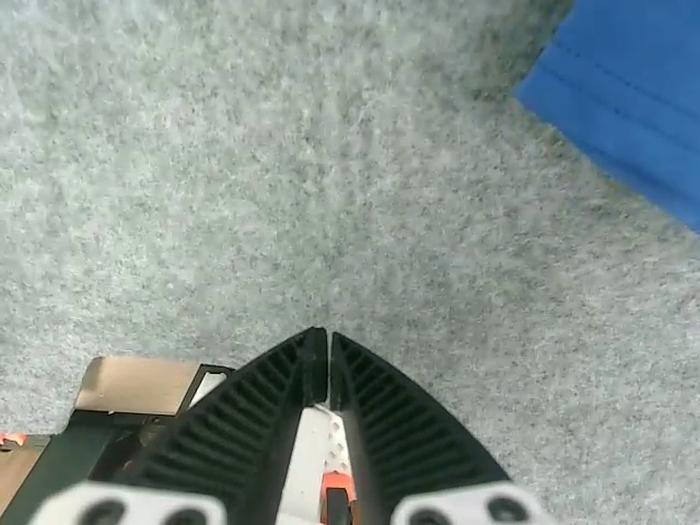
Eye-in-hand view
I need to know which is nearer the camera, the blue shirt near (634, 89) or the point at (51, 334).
blue shirt near (634, 89)
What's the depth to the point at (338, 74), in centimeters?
15.3
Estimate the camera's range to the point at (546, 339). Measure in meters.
0.198
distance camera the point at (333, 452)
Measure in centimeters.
24.6
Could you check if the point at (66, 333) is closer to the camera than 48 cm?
Yes
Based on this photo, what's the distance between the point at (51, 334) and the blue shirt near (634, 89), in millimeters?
247
